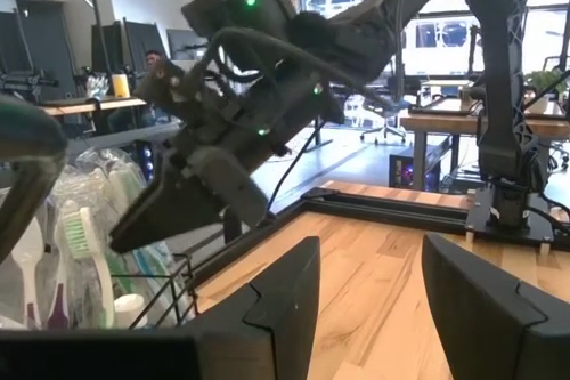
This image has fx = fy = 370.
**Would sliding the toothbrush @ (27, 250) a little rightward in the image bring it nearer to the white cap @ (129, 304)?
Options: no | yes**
yes

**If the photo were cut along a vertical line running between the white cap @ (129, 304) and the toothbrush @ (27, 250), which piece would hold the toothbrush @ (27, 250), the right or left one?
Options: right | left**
left

